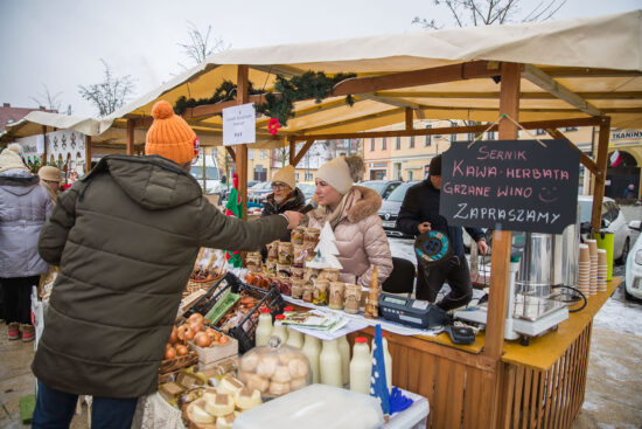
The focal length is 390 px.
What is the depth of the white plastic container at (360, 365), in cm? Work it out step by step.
Edge pixels: (360, 336), (360, 393)
True size ≈ 25.8 cm
Size in the image = 393 − 336 = 57 px
Distance from the camera = focal length × true size / size in the image = 390 × 25.8 / 57 = 176.5 cm
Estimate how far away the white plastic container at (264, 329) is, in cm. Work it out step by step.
Edge pixels: (267, 308), (261, 346)
True size ≈ 21.3 cm
Size in the image = √((267 − 261)² + (346 − 308)²) = 38 px
Distance from the camera = focal length × true size / size in the image = 390 × 21.3 / 38 = 218.6 cm
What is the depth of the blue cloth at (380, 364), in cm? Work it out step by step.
Edge pixels: (377, 324), (383, 413)
True size ≈ 37.3 cm
Size in the image = √((383 − 377)² + (413 − 324)²) = 89 px
Distance from the camera = focal length × true size / size in the image = 390 × 37.3 / 89 = 163.4 cm
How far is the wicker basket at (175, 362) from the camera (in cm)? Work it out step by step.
Edge pixels: (159, 369), (197, 356)
True size ≈ 20.7 cm
Size in the image = √((197 − 159)² + (369 − 356)²) = 40 px
Distance from the camera = focal length × true size / size in the image = 390 × 20.7 / 40 = 201.8 cm
